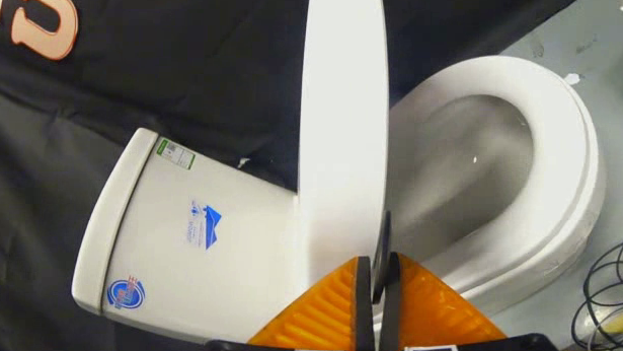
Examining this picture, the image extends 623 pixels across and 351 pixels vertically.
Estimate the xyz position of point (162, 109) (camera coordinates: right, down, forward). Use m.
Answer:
(-0.570, -0.258, 1.141)

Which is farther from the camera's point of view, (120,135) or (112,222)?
(120,135)

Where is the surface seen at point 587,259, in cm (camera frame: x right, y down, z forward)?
(53.0, 22.5, 47.9)

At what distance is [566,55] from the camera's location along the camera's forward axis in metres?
0.630

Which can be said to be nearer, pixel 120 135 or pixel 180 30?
pixel 180 30

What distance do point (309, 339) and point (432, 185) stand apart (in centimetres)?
47.4

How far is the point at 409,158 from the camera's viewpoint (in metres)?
0.491

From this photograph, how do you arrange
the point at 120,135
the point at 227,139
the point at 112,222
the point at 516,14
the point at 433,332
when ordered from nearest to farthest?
the point at 433,332 < the point at 112,222 < the point at 516,14 < the point at 120,135 < the point at 227,139

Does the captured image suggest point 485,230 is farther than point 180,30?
No

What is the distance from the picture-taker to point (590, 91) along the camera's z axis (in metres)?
0.557

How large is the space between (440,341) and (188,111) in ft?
4.038

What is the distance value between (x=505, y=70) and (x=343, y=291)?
374 millimetres

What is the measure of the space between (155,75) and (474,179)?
1.030 metres

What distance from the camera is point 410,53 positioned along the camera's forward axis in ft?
3.114

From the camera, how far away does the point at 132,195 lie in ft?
1.477

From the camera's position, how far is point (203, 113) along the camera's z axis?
1.176 m

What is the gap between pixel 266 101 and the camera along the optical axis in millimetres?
1143

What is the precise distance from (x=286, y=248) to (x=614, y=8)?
1.070 metres

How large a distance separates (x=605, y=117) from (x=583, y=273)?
1.329 ft

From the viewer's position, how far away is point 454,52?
36.97 inches

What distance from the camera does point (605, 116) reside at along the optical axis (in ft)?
1.693

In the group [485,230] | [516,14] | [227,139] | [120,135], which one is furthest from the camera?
[227,139]

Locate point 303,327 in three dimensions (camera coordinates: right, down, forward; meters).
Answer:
(-0.005, 0.056, 0.096)
